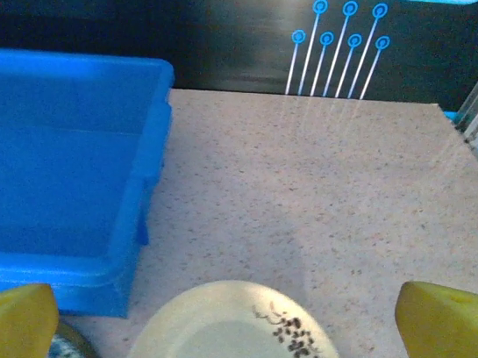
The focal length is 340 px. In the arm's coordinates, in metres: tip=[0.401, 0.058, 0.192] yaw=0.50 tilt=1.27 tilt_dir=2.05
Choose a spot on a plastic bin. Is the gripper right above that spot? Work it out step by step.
Plastic bin: at (53, 139)
Spot straight below the gripper: below the image
Error right in the image ≈ -0.187 m
Error up in the image ≈ 0.269 m
Image right, in the arm's axes = (cos(yaw), sin(yaw)) = (cos(0.50), sin(0.50)) = (0.878, 0.479)
Image up, in the arm's axes = (-sin(yaw), cos(yaw)) = (-0.479, 0.878)
Move = error right × image right + error up × image up = -0.187 × (0.878, 0.479) + 0.269 × (-0.479, 0.878) = (-0.293, 0.147) m
New position = tip + move = (0.401, 0.058) + (-0.293, 0.147) = (0.108, 0.205) m
Distance to move = √((-0.293)² + 0.147²) = 0.328 m
Lined up (within 0.02 m)? 0.328 ≥ 0.02, so no
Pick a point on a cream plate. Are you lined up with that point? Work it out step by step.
Cream plate: at (224, 330)
Spot straight below the gripper: below the image
Error right in the image ≈ 0.012 m
Error up in the image ≈ 0.064 m
Image right, in the arm's axes = (cos(yaw), sin(yaw)) = (cos(0.50), sin(0.50)) = (0.878, 0.479)
Image up, in the arm's axes = (-sin(yaw), cos(yaw)) = (-0.479, 0.878)
Move = error right × image right + error up × image up = 0.012 × (0.878, 0.479) + 0.064 × (-0.479, 0.878) = (-0.020, 0.062) m
New position = tip + move = (0.401, 0.058) + (-0.020, 0.062) = (0.381, 0.120) m
Distance to move = √((-0.020)² + 0.062²) = 0.065 m
Lined up (within 0.02 m)? 0.065 ≥ 0.02, so no
